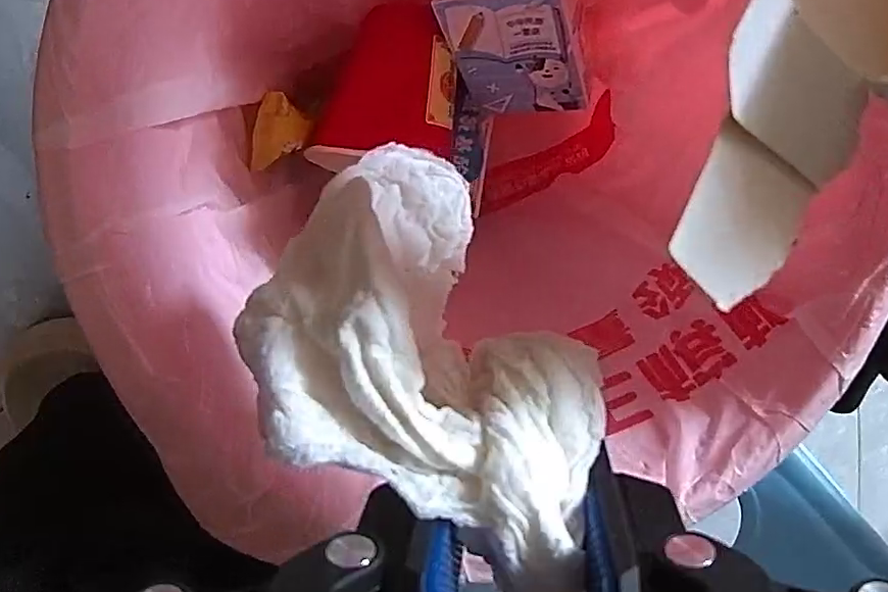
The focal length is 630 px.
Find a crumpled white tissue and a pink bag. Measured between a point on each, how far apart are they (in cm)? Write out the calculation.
Crumpled white tissue: at (380, 340), depth: about 9.1 cm
Pink bag: at (197, 33), depth: about 16.2 cm
Offset across the image: about 11.5 cm
Depth offset = 16.2 - 9.1 = 7.1 cm
Distance = sqrt(offset across the image^2 + depth offset^2) = sqrt(11.5^2 + 7.1^2) = 13.5 cm
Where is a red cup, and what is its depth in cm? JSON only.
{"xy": [380, 85], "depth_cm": 29.4}
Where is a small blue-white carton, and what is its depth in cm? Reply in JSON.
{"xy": [512, 33], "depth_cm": 28.9}
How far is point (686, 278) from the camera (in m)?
0.257
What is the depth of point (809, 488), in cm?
34.9
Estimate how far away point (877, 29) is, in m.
0.072
